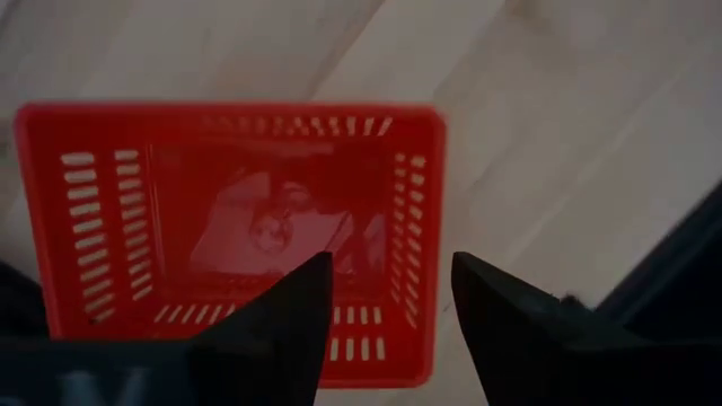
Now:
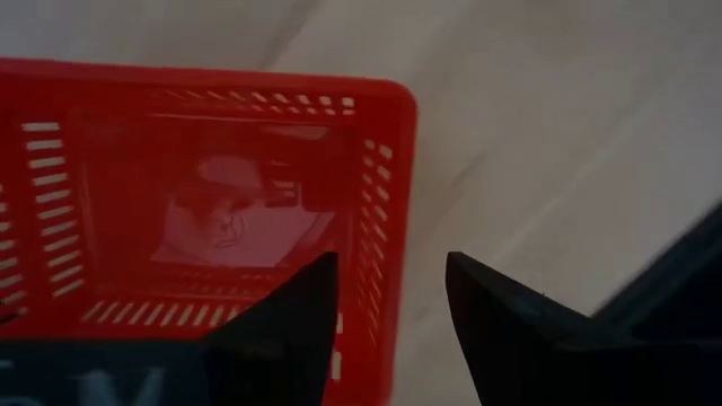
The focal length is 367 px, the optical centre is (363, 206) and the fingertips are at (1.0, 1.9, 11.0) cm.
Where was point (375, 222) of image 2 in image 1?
[410, 222]
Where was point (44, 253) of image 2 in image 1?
[126, 262]
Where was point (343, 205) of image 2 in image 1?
[378, 210]
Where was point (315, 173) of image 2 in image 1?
[354, 184]
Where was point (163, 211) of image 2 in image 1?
[221, 223]
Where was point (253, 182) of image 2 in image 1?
[299, 194]
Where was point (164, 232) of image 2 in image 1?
[221, 241]
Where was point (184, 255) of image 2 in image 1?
[239, 261]
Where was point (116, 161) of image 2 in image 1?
[185, 182]
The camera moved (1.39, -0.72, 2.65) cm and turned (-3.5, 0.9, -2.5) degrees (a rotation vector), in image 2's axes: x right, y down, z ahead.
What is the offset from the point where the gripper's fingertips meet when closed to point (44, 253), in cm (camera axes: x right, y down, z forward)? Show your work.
Match in image 1: (126, 262)
Lens distortion: small
With the camera's turn undone = (126, 262) rotated by (3.5, -0.9, 2.5) degrees = (118, 229)
Shift in x = 118 − 44 = 74 px
Pixels from centre = 118 − 363 = -245 px
Depth = (focal length × move right − pixels from centre × move ahead) ÷ shift = (367 × 1.39 − (-245) × 2.65) ÷ 74 = (510.13 − (-649.25)) ÷ 74 = 1159.38 ÷ 74 = 15.7 cm
Right of the camera ≈ -13.9 cm
Down from the camera ≈ 2.0 cm
From the fingertips = (right, down, depth) − fingertips = (-13.9, 2.0, 15.7) − (1.0, 1.9, 11.0) = (-14.9, 0.1, 4.7) cm
Is that point where the fingertips would close? no
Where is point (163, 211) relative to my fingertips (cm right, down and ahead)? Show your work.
Match in image 1: (221, 223)
Lens distortion: small
With the camera's turn undone = (221, 223) rotated by (3.5, -0.9, 2.5) degrees = (214, 194)
Shift in x = 214 − 163 = 51 px
Pixels from centre = 214 − 363 = -149 px
Depth = (focal length × move right − pixels from centre × move ahead) ÷ shift = (367 × 1.39 − (-149) × 2.65) ÷ 51 = (510.13 − (-394.85)) ÷ 51 = 904.98 ÷ 51 = 17.7 cm
Right of the camera ≈ -9.8 cm
Down from the camera ≈ 0.2 cm
From the fingertips = (right, down, depth) − fingertips = (-9.8, 0.2, 17.7) − (1.0, 1.9, 11.0) = (-10.8, -1.7, 6.7) cm
Is that point where the fingertips would close? no
